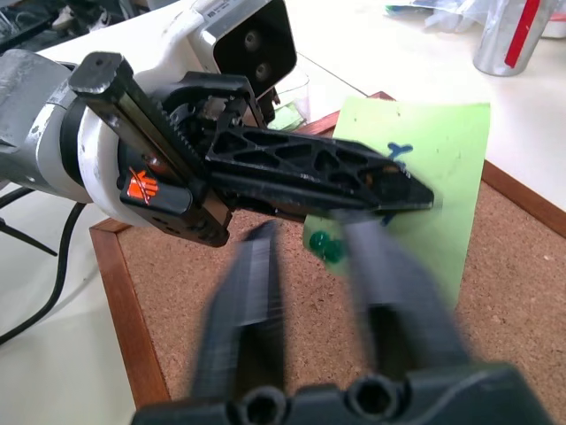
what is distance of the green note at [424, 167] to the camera 0.130 meters
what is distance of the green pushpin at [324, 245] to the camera 0.128 meters
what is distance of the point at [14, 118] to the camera 0.139 meters
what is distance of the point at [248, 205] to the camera 0.143 meters
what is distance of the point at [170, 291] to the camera 0.226 meters
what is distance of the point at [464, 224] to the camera 0.123 meters
